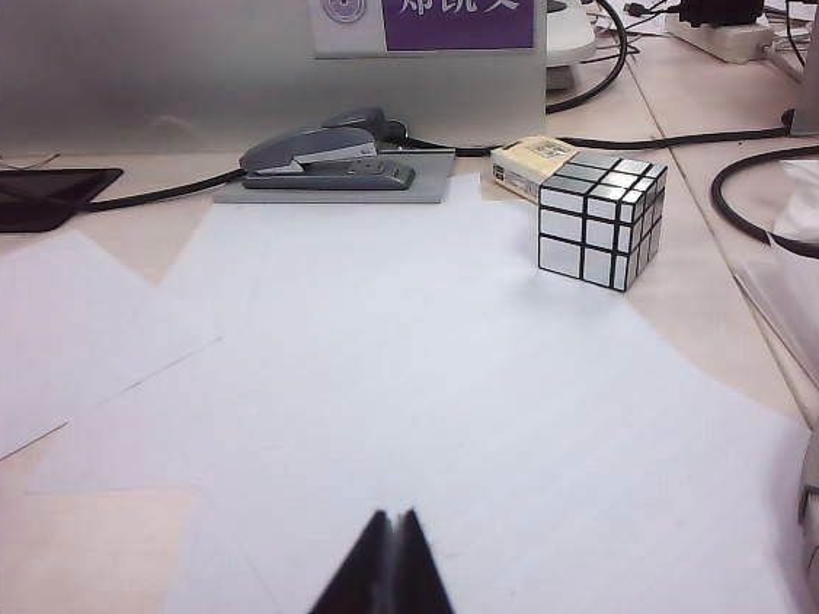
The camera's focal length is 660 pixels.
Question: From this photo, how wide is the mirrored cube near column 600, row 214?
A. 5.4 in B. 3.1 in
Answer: B.

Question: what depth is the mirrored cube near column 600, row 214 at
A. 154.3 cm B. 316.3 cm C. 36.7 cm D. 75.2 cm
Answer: C.

